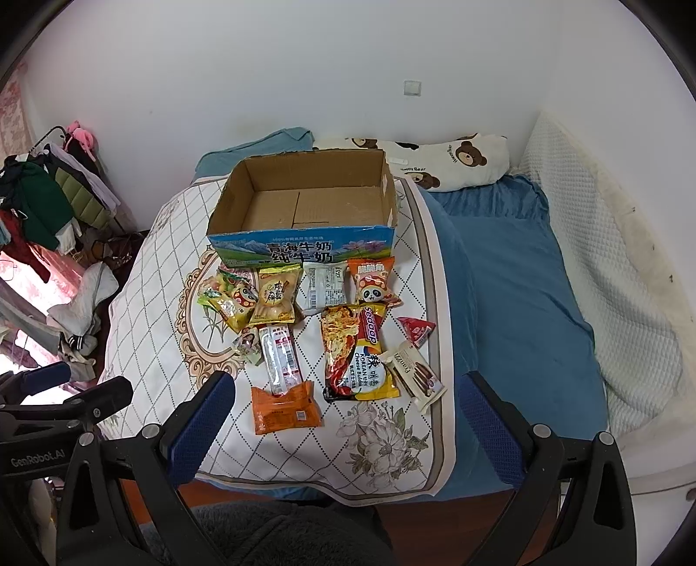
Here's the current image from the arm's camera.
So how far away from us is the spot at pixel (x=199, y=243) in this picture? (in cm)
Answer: The distance between the camera and the spot at pixel (x=199, y=243) comes out to 59.1 cm.
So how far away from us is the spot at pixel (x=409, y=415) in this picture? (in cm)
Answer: The distance between the camera and the spot at pixel (x=409, y=415) comes out to 44.4 cm.
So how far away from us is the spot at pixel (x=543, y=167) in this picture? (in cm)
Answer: The distance between the camera and the spot at pixel (x=543, y=167) comes out to 96.9 cm.
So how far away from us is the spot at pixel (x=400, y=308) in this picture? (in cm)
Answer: The distance between the camera and the spot at pixel (x=400, y=308) comes out to 49.8 cm.
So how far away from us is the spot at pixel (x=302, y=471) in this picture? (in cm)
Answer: The distance between the camera and the spot at pixel (x=302, y=471) comes out to 42.2 cm.
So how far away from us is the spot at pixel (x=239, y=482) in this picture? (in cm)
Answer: The distance between the camera and the spot at pixel (x=239, y=482) comes out to 44.1 cm.
